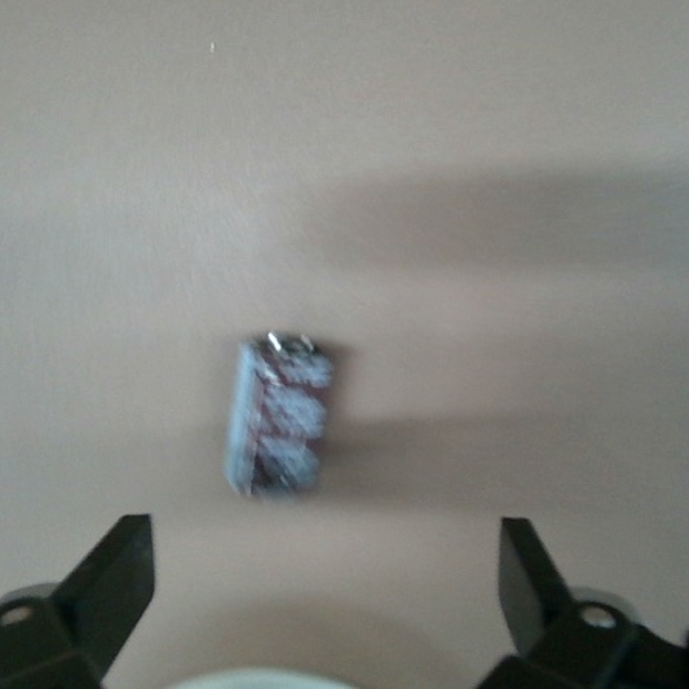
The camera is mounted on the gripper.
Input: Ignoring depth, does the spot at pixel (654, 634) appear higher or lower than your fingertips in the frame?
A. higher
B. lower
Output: B. lower
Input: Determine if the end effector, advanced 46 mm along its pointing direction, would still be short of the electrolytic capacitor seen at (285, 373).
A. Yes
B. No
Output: B. No
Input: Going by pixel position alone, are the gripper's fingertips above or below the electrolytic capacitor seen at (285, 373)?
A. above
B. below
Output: B. below
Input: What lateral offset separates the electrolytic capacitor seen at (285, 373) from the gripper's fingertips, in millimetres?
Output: 14 mm to the left
